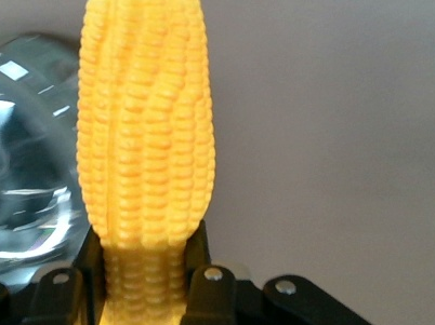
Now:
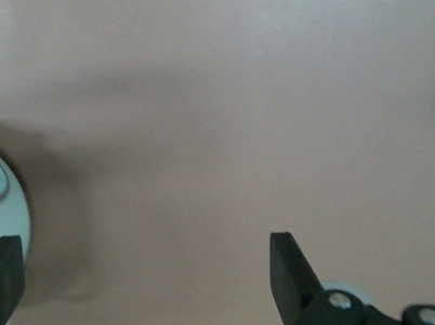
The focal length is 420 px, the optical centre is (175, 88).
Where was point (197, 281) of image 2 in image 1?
[330, 293]
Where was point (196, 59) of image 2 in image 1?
[411, 1]
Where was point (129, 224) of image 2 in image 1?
[258, 207]
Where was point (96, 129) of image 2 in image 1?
[244, 75]
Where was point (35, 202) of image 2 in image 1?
hidden
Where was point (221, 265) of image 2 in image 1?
[367, 279]
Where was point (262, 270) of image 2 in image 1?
[420, 295]
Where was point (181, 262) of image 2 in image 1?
[314, 267]
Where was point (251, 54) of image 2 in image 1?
out of view
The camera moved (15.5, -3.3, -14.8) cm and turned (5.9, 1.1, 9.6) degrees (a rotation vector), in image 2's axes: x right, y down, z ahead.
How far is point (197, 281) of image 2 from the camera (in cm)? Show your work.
Same point in image 1: (330, 293)
Lens distortion: small
Corrected for the turn = (330, 293) rotated by (-5.9, -1.1, -9.6) degrees = (366, 317)
Shift in x = 366 - 197 = 169 px
Pixels from centre = 366 - 175 = 191 px
Depth = (focal length × move right - pixels from centre × move ahead) / shift = (420 × 15.5 - 191 × (-14.8)) / 169 = (6510 - (-2826.8)) / 169 = 9336.8 / 169 = 55.2 cm
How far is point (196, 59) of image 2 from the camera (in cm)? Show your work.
Same point in image 1: (411, 1)
Lens distortion: small
Corrected for the turn = (411, 1) rotated by (-5.9, -1.1, -9.6) degrees = (382, 10)
Shift in x = 382 - 196 = 186 px
Pixels from centre = 382 - 175 = 207 px
Depth = (focal length × move right - pixels from centre × move ahead) / shift = (420 × 15.5 - 207 × (-14.8)) / 186 = (6510 - (-3063.6)) / 186 = 9573.6 / 186 = 51.5 cm
